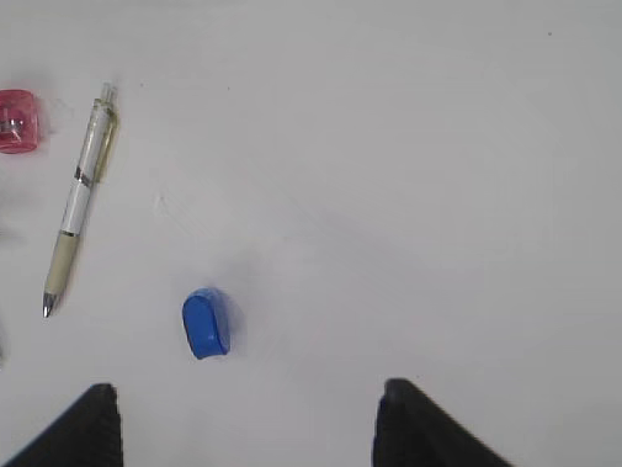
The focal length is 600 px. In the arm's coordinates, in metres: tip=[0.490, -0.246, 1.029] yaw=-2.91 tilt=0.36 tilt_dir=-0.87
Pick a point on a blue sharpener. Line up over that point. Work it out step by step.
Blue sharpener: pixel (205, 317)
Where the gripper would land: (306, 272)
Offset right in the image ≈ -0.053 m
Offset up in the image ≈ -0.021 m
Image right, in the arm's axes = (cos(yaw), sin(yaw)) = (cos(-2.91), sin(-2.91)) = (-0.973, -0.230)
Image up, in the arm's axes = (-sin(yaw), cos(yaw)) = (0.230, -0.973)
Move = offset right * image right + offset up * image up = -0.053 * (-0.973, -0.230) + (-0.021) * (0.230, -0.973) = (0.047, 0.033) m
New position = tip + move = (0.490, -0.246) + (0.047, 0.033) = (0.537, -0.213) m
Distance to move = sqrt(0.047^2 + 0.033^2) = 0.057 m
Lined up before moving (within 0.02 m)? 0.057 >= 0.02, so no
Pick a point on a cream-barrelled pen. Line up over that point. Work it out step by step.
Cream-barrelled pen: pixel (101, 128)
Where the gripper would land: (306, 272)
Offset right in the image ≈ -0.125 m
Offset up in the image ≈ 0.087 m
Image right, in the arm's axes = (cos(yaw), sin(yaw)) = (cos(-2.91), sin(-2.91)) = (-0.973, -0.230)
Image up, in the arm's axes = (-sin(yaw), cos(yaw)) = (0.230, -0.973)
Move = offset right * image right + offset up * image up = -0.125 * (-0.973, -0.230) + 0.087 * (0.230, -0.973) = (0.142, -0.056) m
New position = tip + move = (0.490, -0.246) + (0.142, -0.056) = (0.632, -0.302) m
Distance to move = sqrt(0.142^2 + (-0.056)^2) = 0.153 m
Lined up before moving (within 0.02 m)? 0.153 >= 0.02, so no
